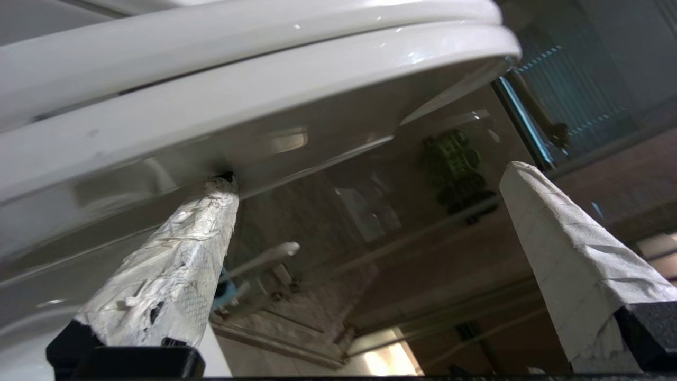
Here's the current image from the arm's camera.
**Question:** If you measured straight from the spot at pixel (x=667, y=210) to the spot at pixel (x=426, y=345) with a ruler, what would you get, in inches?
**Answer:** Approximately 31.2 in.

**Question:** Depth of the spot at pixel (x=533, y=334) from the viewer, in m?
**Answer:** Approximately 1.069 m.

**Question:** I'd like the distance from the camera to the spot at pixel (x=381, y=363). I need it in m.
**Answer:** Approximately 1.178 m.

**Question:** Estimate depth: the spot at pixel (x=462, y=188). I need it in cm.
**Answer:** Approximately 145.3 cm.

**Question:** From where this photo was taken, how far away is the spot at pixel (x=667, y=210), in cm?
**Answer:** Approximately 85.7 cm.

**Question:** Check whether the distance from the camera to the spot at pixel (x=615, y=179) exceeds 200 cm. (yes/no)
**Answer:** No.

